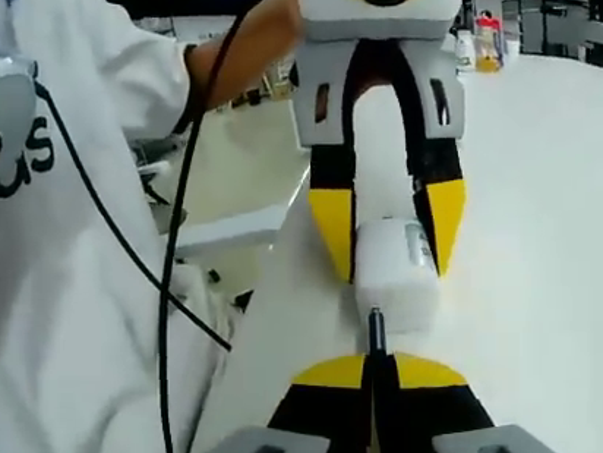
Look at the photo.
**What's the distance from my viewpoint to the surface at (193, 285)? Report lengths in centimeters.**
Close to 35.5 cm.

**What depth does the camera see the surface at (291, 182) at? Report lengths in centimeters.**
I'd say 200.5 cm.

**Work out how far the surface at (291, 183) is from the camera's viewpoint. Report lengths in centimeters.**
Its depth is about 198.9 cm.

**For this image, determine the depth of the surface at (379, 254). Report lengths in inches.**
5.4 in or so.

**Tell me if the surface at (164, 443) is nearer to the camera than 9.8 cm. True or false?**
False

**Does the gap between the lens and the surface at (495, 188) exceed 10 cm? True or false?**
True

